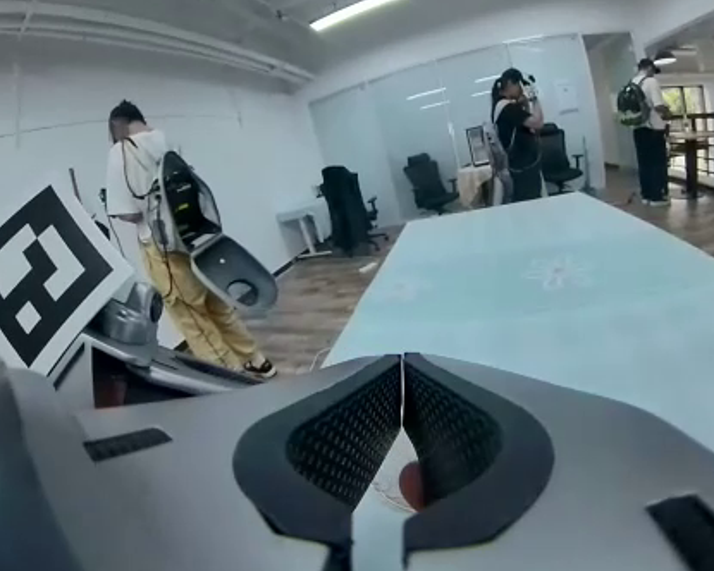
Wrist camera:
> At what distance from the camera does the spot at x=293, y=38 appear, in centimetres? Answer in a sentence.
In camera coordinates, the spot at x=293, y=38 has a depth of 281.4 centimetres.
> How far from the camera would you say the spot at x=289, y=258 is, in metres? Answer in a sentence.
The camera is separated from the spot at x=289, y=258 by 3.593 metres.
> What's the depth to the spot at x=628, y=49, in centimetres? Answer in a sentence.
From the lens, the spot at x=628, y=49 is about 146.8 centimetres away.
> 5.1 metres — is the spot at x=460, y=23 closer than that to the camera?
Yes
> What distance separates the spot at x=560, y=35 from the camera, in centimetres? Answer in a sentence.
From where the picture was taken, the spot at x=560, y=35 is about 178.0 centimetres away.
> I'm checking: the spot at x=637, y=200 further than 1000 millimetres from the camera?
Yes
